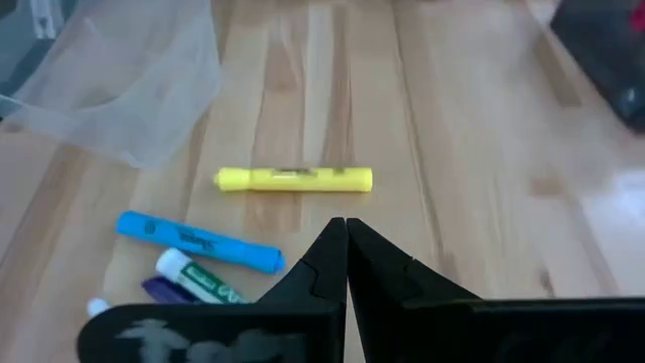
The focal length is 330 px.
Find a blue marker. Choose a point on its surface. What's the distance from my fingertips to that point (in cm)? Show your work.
Where the fingertips would meet: at (351, 235), depth ~ 10.9 cm
Blue marker: at (168, 233), depth ~ 22.1 cm
Ahead = object depth - fingertip depth = 22.1 - 10.9 = 11.2 cm
Right of the fingertips ~ -11.3 cm
Down from the fingertips ~ 1.8 cm
Straight-line distance = sqrt(ahead**2 + right**2 + down**2) = sqrt(11.2**2 + (-11.3)**2 + 1.8**2) = 16.0 cm
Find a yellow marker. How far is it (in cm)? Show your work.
Position in the image: (316, 179)
Edge pixels: (214, 179), (371, 179)
Size in pixels = 371 - 214 = 157 px
Real size ~ 12.2 cm
Distance = focal length * real size / size in pixels = 330 * 12.2 / 157 = 25.6 cm
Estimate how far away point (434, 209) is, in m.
0.25
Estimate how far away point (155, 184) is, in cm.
26.1
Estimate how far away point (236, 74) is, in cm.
32.6
